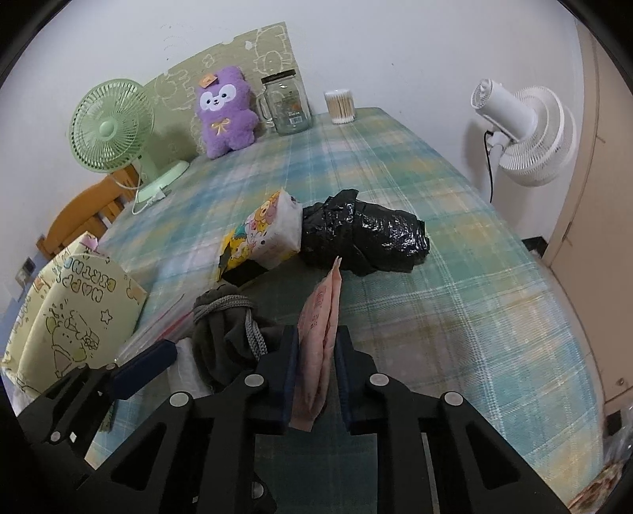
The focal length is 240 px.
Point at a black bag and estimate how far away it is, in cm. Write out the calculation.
Pixel: (372, 238)
Edge pixels: (302, 221), (429, 246)
Size in pixels = sqrt((429 - 302)**2 + (246 - 221)**2) = 129 px
Actual size ~ 8.7 cm
Distance from the camera = focal length * actual size / size in pixels = 240 * 8.7 / 129 = 16.2 cm
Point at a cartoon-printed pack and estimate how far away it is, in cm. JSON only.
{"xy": [269, 238], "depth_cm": 14.5}
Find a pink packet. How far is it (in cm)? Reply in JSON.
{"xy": [317, 324], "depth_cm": 11.4}
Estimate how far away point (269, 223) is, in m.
0.153
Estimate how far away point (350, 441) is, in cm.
10.1
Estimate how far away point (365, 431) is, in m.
0.064
